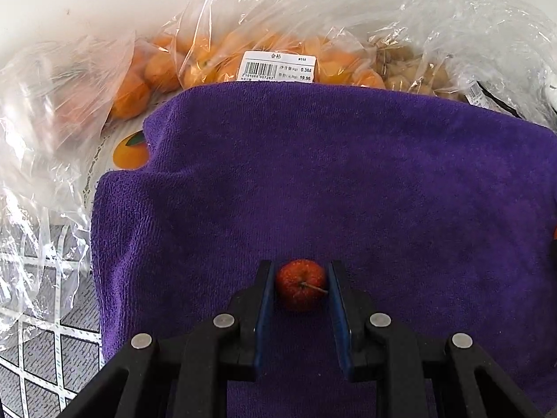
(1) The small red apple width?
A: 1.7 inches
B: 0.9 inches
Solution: B
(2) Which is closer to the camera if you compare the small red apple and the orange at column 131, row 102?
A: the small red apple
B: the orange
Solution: A
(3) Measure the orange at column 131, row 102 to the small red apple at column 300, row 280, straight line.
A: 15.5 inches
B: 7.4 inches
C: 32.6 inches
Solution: B
